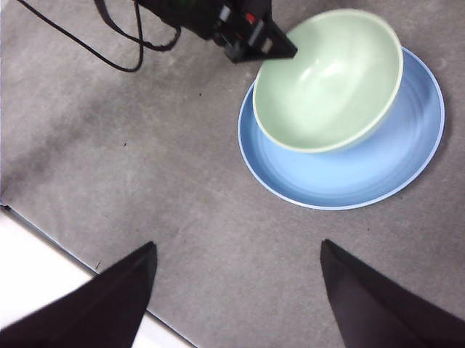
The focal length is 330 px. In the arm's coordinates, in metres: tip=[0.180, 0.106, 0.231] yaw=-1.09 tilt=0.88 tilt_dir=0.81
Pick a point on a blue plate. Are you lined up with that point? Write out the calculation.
Blue plate: pixel (359, 175)
Spot straight below the gripper: (320, 297)
Offset right in the picture ≈ 0.050 m
Offset up in the picture ≈ 0.111 m
Picture right, in the arm's axes = (cos(yaw), sin(yaw)) = (cos(-1.09), sin(-1.09)) = (0.462, -0.887)
Picture up, in the arm's axes = (-sin(yaw), cos(yaw)) = (0.887, 0.462)
Move = offset right × picture right + offset up × picture up = 0.050 × (0.462, -0.887) + 0.111 × (0.887, 0.462) = (0.122, 0.007) m
Goal = tip + move = (0.180, 0.106) + (0.122, 0.007) = (0.302, 0.113) m
Distance to move = √(0.122² + 0.007²) = 0.122 m
Lined up (within 0.02 m)? 0.122 ≥ 0.02, so no
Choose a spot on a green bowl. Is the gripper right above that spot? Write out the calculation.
Green bowl: pixel (320, 101)
Spot straight below the gripper: (320, 297)
Offset right in the picture ≈ 0.023 m
Offset up in the picture ≈ 0.192 m
Picture right, in the arm's axes = (cos(yaw), sin(yaw)) = (cos(-1.09), sin(-1.09)) = (0.462, -0.887)
Picture up, in the arm's axes = (-sin(yaw), cos(yaw)) = (0.887, 0.462)
Move = offset right × picture right + offset up × picture up = 0.023 × (0.462, -0.887) + 0.192 × (0.887, 0.462) = (0.181, 0.068) m
Goal = tip + move = (0.180, 0.106) + (0.181, 0.068) = (0.361, 0.174) m
Distance to move = √(0.181² + 0.068²) = 0.193 m
Lined up (within 0.02 m)? 0.193 ≥ 0.02, so no
